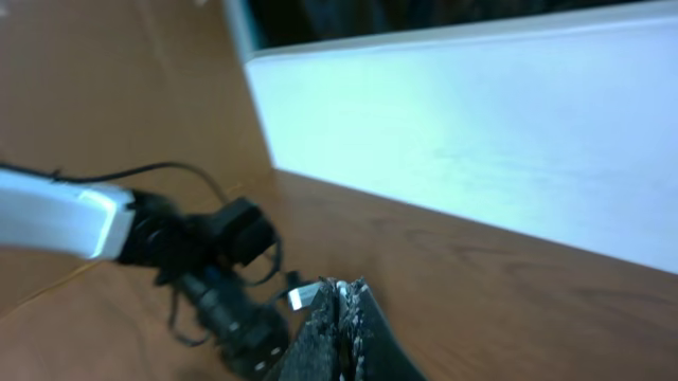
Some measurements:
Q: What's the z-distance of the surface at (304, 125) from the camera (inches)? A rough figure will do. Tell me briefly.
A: Along the camera's viewing axis, the surface at (304, 125) is 38 inches out.
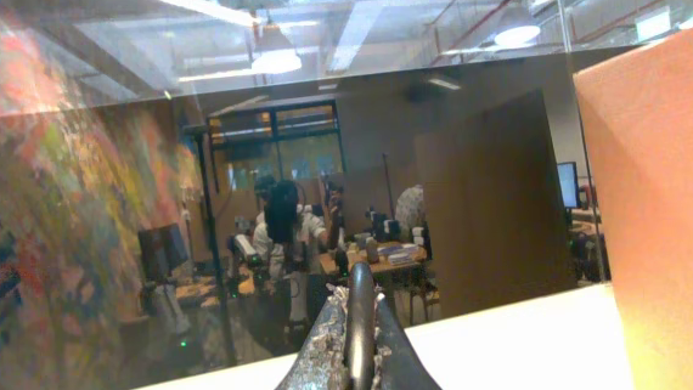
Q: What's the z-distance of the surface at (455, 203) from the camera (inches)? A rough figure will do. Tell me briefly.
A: Along the camera's viewing axis, the surface at (455, 203) is 29 inches out.
